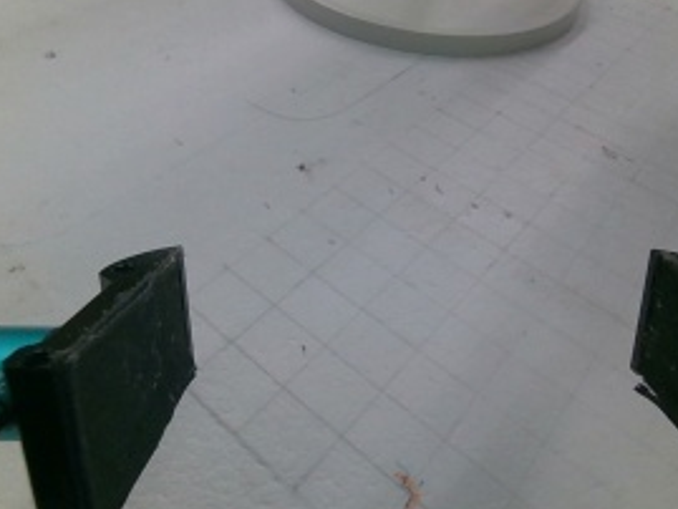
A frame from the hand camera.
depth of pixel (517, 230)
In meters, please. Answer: Depth: 0.219 meters.
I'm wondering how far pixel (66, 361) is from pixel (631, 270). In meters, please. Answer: roughly 0.204 meters
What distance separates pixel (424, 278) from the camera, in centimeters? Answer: Around 20.1 centimeters.
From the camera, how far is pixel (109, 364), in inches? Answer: That's 2.9 inches.
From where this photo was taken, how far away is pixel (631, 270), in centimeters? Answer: Roughly 20.8 centimeters.
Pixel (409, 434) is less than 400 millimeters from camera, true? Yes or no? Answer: Yes.
